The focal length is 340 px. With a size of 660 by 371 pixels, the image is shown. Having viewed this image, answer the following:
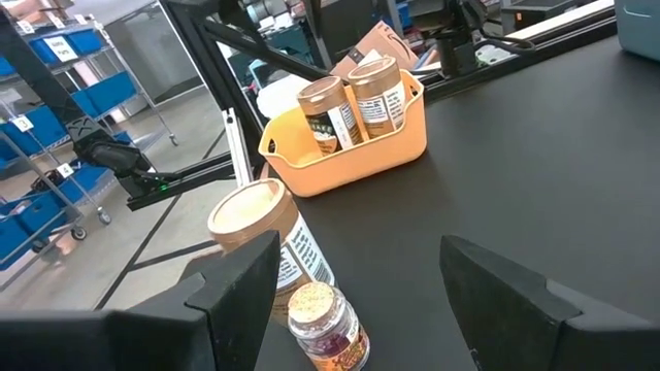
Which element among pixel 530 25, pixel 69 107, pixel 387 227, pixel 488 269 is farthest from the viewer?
pixel 530 25

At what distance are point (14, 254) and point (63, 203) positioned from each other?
50.0 centimetres

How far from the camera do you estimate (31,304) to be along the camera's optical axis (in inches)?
89.48

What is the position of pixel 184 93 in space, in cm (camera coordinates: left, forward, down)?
(241.3, 545.3, -152.9)

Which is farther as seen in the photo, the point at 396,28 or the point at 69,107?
the point at 396,28

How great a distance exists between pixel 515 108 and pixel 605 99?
0.288 ft

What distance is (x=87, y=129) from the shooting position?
21.21 inches

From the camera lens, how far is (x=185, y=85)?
17.582 feet

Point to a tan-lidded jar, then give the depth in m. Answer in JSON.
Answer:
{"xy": [258, 223], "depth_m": 0.209}

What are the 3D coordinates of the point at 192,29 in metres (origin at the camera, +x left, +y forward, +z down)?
(0.192, 0.459, -0.217)

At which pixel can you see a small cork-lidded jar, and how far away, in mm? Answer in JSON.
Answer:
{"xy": [325, 319], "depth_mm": 196}

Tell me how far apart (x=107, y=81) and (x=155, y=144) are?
115.6cm

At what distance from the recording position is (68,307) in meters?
2.057

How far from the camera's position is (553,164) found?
309 mm

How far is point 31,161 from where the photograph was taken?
2.544 meters

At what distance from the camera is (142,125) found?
15.952 feet

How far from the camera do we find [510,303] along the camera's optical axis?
71mm

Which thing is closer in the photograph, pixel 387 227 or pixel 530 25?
pixel 387 227

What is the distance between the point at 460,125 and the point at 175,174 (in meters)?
0.500
